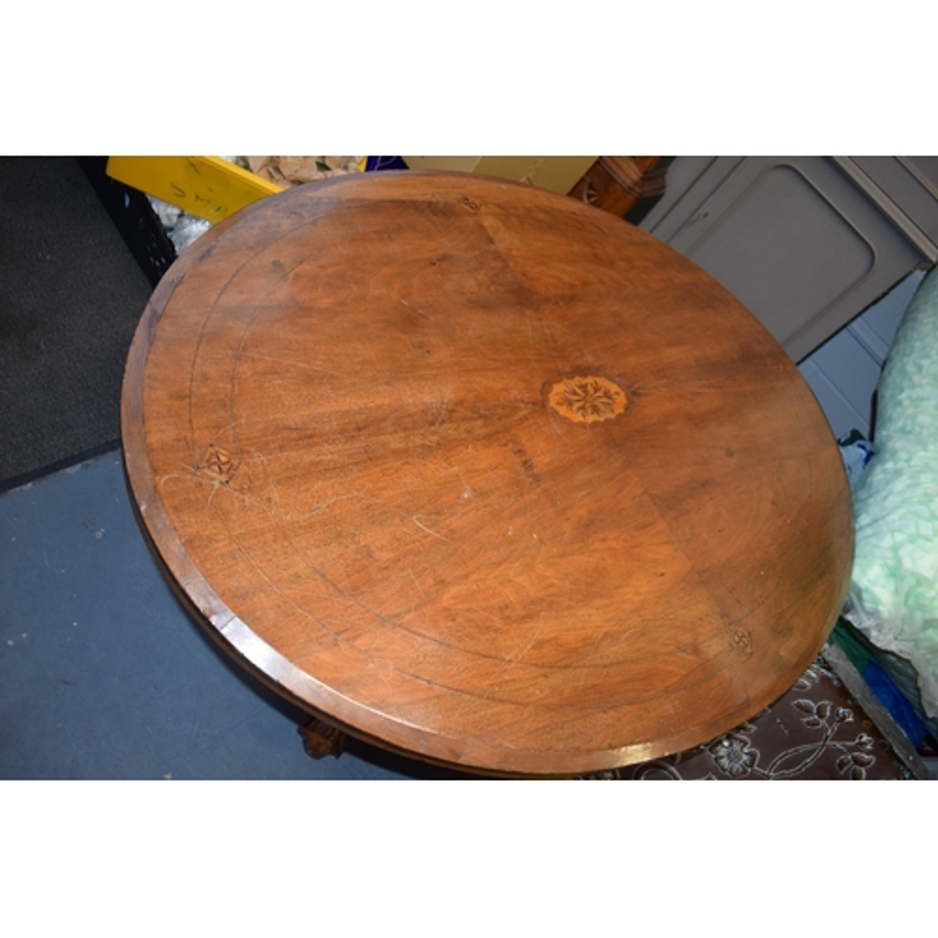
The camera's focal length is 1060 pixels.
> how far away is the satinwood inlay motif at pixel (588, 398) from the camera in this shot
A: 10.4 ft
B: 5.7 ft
B
